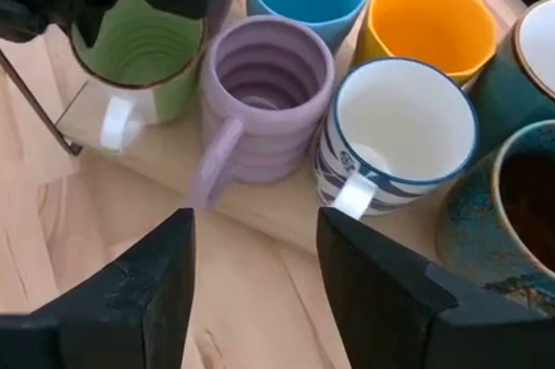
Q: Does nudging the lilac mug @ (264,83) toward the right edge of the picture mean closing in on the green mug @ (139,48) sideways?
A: No
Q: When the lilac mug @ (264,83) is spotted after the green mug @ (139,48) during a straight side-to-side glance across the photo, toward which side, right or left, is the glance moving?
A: Right
